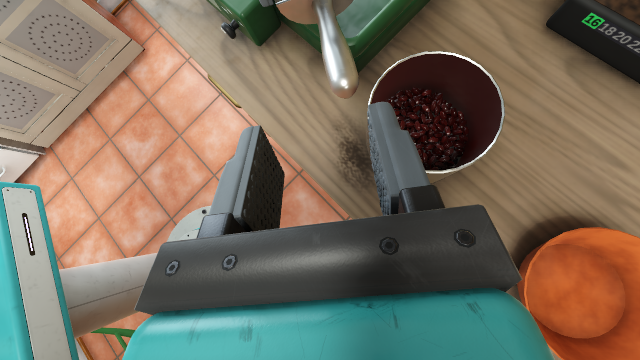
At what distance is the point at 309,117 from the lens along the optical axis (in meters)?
0.33

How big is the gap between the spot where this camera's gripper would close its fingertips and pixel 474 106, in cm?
22.0

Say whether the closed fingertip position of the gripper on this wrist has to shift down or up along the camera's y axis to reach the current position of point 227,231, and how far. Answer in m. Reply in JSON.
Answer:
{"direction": "down", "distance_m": 0.037}

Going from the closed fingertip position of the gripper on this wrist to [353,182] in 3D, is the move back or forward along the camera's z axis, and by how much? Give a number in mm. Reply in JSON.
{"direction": "forward", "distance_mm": 180}

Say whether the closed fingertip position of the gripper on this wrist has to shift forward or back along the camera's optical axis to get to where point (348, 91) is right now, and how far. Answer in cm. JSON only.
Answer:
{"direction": "forward", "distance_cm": 4.4}

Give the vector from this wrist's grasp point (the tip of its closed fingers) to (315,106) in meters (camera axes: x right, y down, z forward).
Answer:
(-0.006, -0.081, 0.204)

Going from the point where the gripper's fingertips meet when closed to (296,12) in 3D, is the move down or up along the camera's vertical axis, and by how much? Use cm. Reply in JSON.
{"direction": "up", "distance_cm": 11.9}

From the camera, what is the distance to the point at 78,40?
1245mm

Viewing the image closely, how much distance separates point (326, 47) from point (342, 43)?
12 millimetres

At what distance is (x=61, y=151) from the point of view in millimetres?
1493

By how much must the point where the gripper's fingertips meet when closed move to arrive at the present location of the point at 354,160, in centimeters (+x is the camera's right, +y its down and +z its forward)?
(4.4, -0.6, 18.3)

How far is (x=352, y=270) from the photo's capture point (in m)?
0.06

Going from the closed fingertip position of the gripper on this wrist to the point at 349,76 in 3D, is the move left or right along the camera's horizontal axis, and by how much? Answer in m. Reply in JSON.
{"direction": "right", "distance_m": 0.020}

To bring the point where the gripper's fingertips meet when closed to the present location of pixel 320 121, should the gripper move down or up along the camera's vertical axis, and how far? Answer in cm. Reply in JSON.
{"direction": "up", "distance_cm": 5.9}

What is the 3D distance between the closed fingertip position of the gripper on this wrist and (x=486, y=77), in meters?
0.20

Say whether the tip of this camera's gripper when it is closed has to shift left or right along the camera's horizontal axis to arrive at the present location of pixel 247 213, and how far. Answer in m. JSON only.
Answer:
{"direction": "left", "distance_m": 0.027}

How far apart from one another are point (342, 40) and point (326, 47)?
0.041 ft

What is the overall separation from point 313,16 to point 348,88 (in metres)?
0.09

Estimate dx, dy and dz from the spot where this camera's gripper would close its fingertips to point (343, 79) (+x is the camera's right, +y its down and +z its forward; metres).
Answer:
(0.016, -0.050, 0.039)

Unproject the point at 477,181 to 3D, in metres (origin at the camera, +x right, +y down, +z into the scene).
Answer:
(0.184, 0.002, 0.286)
